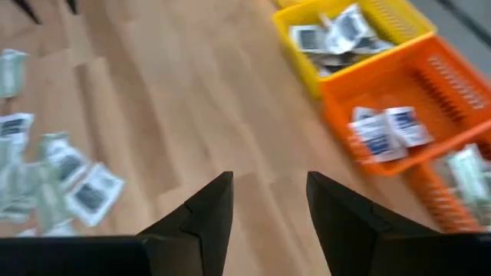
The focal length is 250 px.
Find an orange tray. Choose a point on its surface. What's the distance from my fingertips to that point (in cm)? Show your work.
Where the fingertips would meet: pixel (273, 180), depth ≈ 10.9 cm
Orange tray: pixel (420, 77), depth ≈ 30.3 cm
Forward = object depth - fingertip depth = 30.3 - 10.9 = 19.4 cm
Right of the fingertips ≈ 19.9 cm
Down from the fingertips ≈ -9.3 cm
Total distance = √(forward² + right² + down²) = √(19.4² + 19.9² + (-9.3)²) = 29.3 cm
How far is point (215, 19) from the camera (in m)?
0.376
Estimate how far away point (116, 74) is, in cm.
34.5
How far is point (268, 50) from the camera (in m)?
0.348
